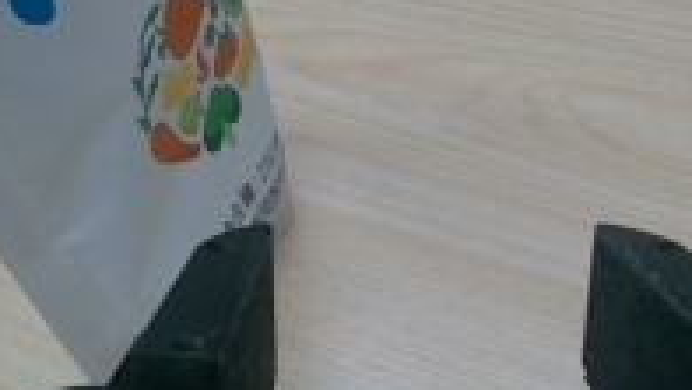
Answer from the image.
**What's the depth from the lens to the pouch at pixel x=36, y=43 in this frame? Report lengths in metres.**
0.11 metres

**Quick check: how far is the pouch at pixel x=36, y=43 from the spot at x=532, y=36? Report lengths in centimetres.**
18 centimetres

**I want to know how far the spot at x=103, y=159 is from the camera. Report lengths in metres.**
0.13 metres

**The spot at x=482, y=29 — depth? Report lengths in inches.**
10 inches

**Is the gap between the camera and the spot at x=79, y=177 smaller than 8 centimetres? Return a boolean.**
false

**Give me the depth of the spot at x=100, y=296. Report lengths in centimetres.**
14 centimetres

